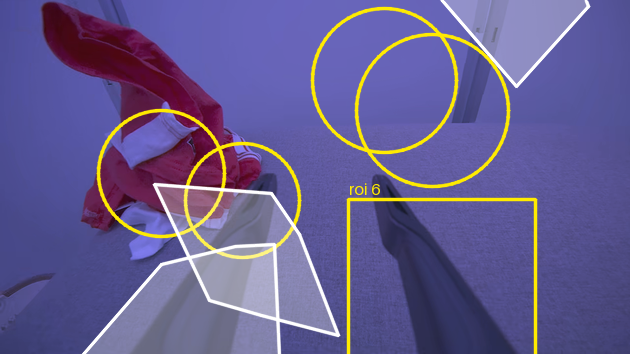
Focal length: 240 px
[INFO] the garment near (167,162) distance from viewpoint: 22.4 cm.
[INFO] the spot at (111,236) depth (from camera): 27.1 cm.
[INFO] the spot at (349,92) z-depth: 72.1 cm.
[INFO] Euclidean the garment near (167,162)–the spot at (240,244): 19.3 cm.
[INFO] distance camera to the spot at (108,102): 66.2 cm.
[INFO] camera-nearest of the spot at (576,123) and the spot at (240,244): The spot at (240,244).
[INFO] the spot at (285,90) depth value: 74.5 cm.
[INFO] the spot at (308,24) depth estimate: 63.8 cm.
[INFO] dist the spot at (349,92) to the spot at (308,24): 21.6 cm.
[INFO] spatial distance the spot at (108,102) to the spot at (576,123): 135.8 cm.
